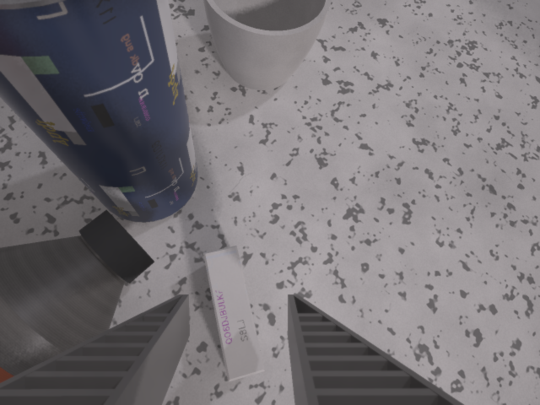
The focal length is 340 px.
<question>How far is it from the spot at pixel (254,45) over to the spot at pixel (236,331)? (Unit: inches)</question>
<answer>5.3</answer>
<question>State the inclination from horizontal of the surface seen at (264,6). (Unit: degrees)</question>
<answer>76</answer>
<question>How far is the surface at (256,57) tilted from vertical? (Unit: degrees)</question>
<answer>8</answer>
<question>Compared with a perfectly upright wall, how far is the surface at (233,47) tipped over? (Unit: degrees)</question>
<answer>7</answer>
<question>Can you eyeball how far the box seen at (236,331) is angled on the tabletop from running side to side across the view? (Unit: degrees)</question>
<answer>76</answer>
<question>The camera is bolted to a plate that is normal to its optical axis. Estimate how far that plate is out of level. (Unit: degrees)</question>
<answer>22</answer>
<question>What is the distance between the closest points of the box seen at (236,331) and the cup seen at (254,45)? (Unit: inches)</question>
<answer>3.9</answer>
